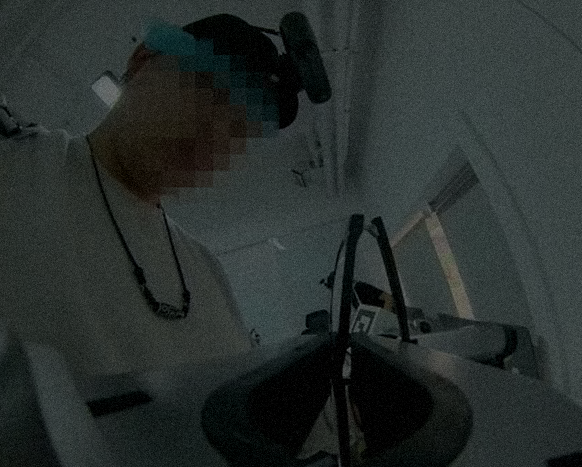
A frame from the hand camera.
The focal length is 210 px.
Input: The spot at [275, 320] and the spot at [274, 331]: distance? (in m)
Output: Approximately 0.15 m
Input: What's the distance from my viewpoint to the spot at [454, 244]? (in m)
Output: Approximately 1.09 m
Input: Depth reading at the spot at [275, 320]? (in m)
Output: Approximately 2.65 m
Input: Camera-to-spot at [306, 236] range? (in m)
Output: Approximately 2.85 m
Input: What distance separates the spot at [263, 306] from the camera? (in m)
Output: Approximately 2.73 m
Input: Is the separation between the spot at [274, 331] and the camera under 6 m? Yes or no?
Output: Yes
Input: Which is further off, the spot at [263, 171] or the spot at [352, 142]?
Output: The spot at [263, 171]
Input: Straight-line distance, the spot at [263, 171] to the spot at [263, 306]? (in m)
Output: Approximately 1.97 m
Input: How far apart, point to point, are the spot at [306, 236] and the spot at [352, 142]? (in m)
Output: Approximately 1.38 m
